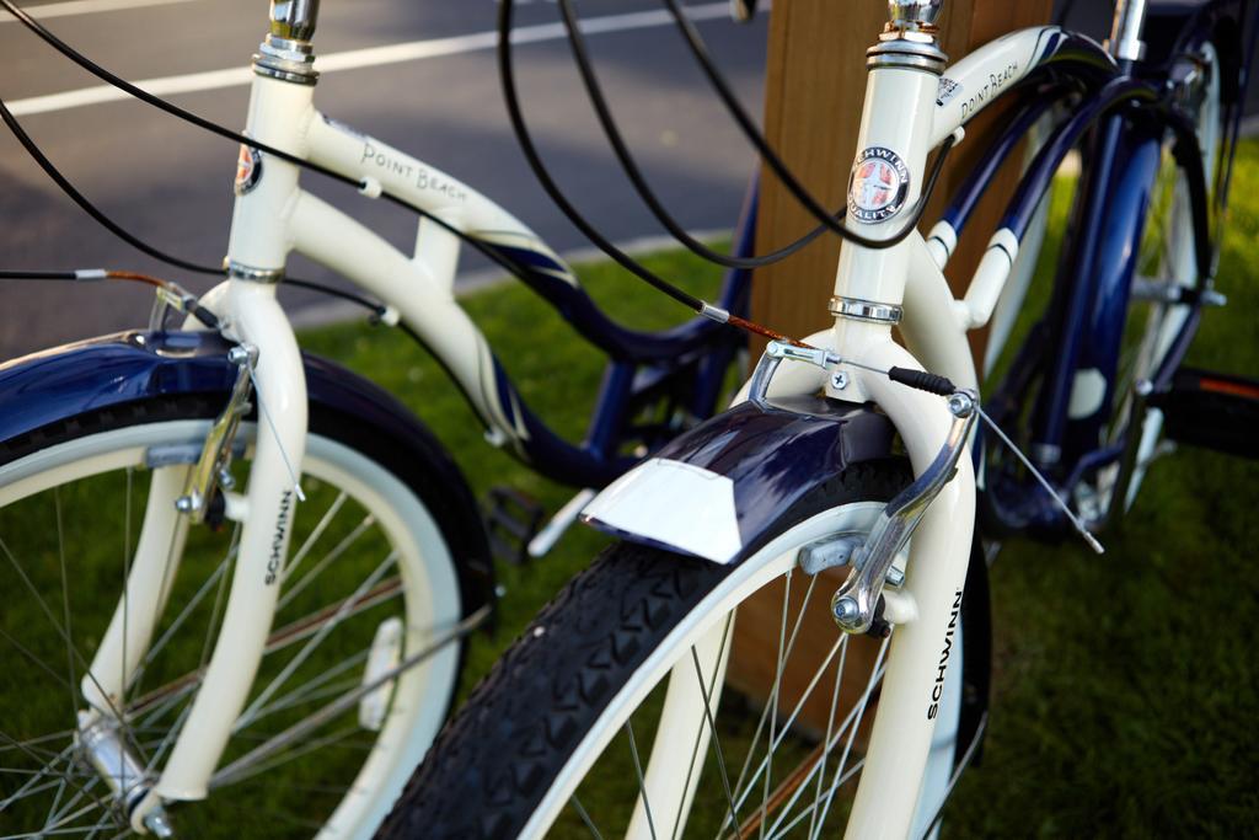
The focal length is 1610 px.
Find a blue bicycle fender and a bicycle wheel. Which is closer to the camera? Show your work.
Blue bicycle fender: at (740, 477), depth: about 107.7 cm
Bicycle wheel: at (1161, 292), depth: about 178.8 cm
Compare the depths: 107.7 < 178.8
Closer: blue bicycle fender
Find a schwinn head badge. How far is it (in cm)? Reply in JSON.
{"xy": [878, 186], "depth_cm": 115.2}
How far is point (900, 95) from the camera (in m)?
1.143
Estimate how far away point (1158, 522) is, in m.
2.009
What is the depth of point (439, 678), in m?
1.590
